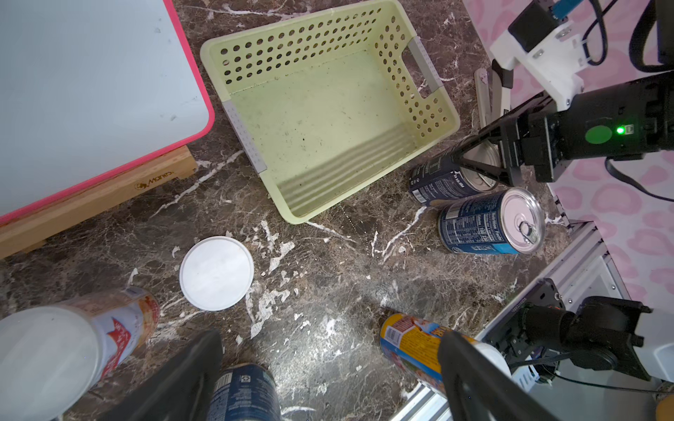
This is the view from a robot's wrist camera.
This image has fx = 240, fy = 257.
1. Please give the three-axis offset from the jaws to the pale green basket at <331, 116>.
The fingertips need to go 3 mm to the right, 43 mm up and 337 mm forward.
